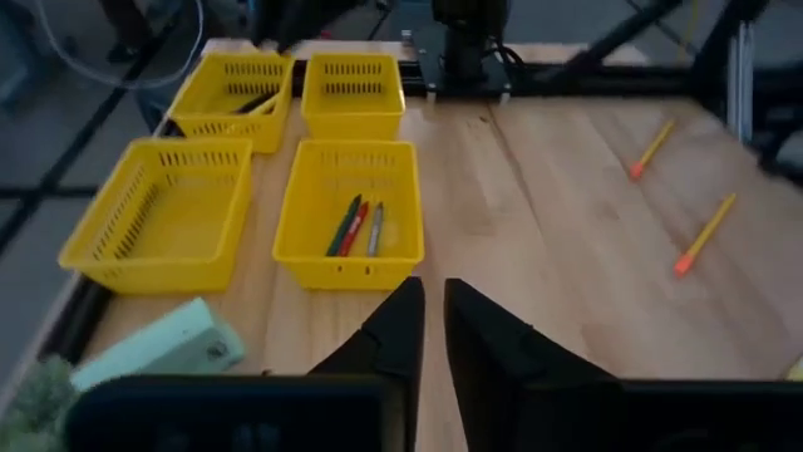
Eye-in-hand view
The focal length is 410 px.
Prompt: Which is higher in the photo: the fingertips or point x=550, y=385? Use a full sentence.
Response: In the photo, the fingertips appear higher than point x=550, y=385.

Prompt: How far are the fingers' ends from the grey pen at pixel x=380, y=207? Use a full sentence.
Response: The Euclidean distance from the gripper fingertips to the grey pen at pixel x=380, y=207 is 305 mm.

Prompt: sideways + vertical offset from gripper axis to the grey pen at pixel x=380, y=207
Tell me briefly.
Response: Move 35 mm to the left and 64 mm down.

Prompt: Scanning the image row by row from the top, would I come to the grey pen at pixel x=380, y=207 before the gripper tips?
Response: Yes.

